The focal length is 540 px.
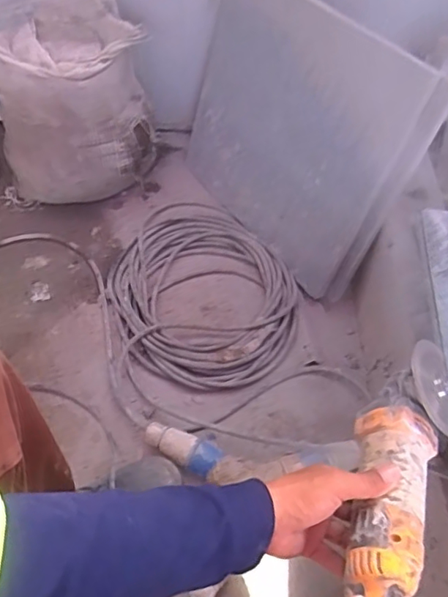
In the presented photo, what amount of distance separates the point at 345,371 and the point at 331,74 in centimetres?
48.7

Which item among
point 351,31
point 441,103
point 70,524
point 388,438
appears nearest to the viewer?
point 70,524

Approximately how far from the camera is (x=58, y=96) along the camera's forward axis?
1006 mm

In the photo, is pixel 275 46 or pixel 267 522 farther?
pixel 275 46

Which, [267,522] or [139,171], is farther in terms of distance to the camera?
[139,171]

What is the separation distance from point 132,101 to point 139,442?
0.667 metres

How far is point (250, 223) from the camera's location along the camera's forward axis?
1.113 meters

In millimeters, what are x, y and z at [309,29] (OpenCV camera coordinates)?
(138, -438, 930)

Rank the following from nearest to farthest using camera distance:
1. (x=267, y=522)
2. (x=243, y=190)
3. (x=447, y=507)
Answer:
(x=267, y=522), (x=447, y=507), (x=243, y=190)

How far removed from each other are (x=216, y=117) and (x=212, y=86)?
0.063 meters

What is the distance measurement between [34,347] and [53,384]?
0.086 metres

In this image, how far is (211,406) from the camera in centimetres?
89.1

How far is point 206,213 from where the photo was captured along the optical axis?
1158 mm

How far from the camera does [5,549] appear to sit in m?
0.321

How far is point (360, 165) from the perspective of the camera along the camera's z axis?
877 millimetres

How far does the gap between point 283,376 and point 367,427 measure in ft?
1.185

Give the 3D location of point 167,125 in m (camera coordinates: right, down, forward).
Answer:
(-0.134, -0.402, 1.294)

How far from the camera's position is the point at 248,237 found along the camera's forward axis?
43.39 inches

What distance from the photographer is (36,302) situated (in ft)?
3.256

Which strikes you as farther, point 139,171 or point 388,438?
point 139,171

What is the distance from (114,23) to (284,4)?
1.022ft

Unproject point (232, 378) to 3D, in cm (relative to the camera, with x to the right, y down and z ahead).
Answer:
(1.4, 13.5, 91.7)

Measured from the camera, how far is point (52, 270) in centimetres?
104.5
